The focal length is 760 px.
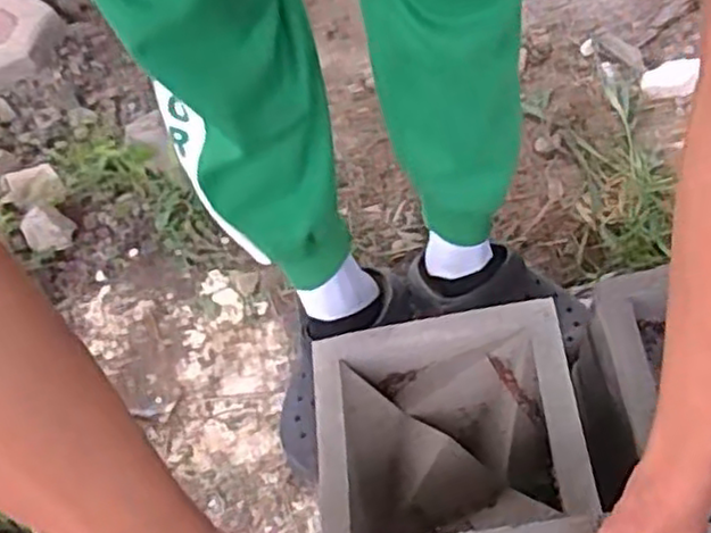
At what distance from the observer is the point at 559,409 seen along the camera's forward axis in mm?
552

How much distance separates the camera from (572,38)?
4.079ft

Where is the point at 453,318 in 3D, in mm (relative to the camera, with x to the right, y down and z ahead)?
(83, 44, 606)

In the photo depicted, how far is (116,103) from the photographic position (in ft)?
4.415

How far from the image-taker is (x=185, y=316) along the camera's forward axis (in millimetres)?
1012

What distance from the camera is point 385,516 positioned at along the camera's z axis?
567 millimetres

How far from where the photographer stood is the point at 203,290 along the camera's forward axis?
1023 mm

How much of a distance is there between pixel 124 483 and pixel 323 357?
0.282 m

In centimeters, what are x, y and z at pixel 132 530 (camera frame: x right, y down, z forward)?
(-9.4, 11.7, 34.1)

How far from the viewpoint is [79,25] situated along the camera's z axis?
1.477 m

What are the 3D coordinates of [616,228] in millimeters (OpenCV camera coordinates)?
(335, -46, 926)

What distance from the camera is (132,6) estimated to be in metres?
0.593

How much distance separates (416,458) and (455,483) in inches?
1.41

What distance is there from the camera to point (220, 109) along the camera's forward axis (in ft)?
2.143
